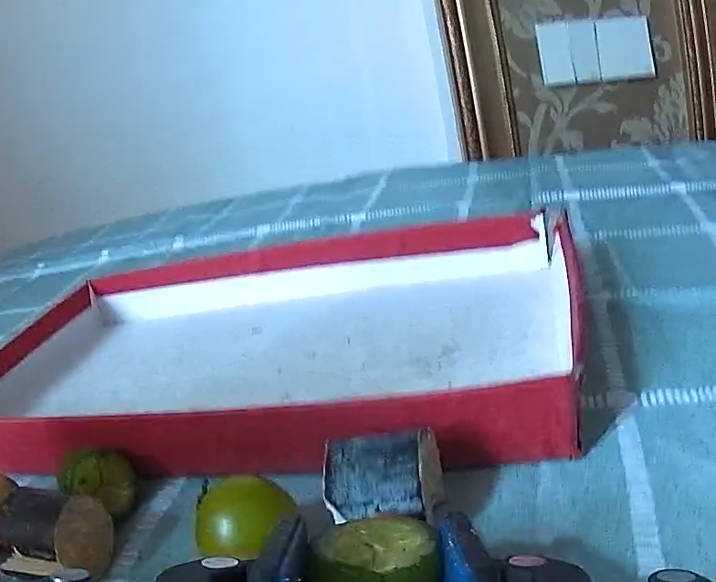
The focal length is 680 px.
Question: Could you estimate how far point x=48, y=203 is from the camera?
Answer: Depth: 1.012 m.

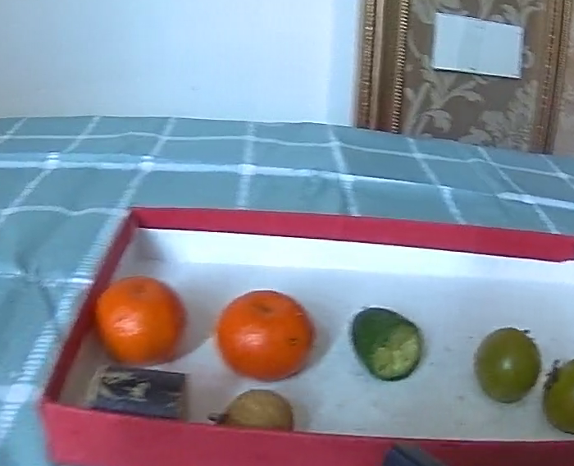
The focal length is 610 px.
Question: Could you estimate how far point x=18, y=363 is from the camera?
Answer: Depth: 0.274 m.

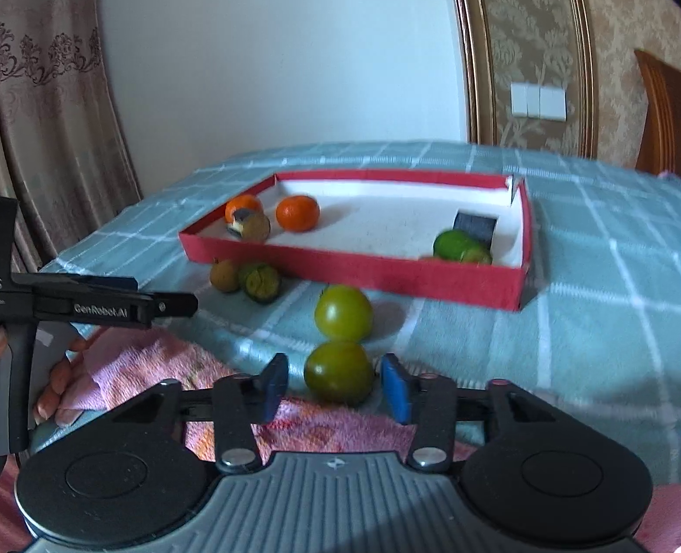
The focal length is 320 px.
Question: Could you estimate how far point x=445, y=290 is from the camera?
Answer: Depth: 0.206 m.

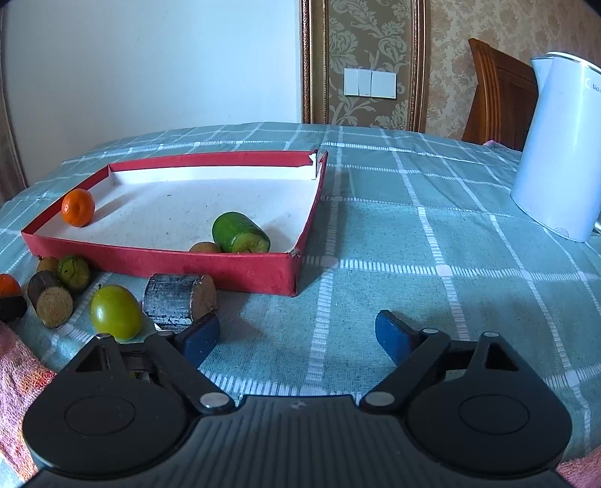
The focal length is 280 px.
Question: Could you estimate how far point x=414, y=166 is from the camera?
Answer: Depth: 0.379 m.

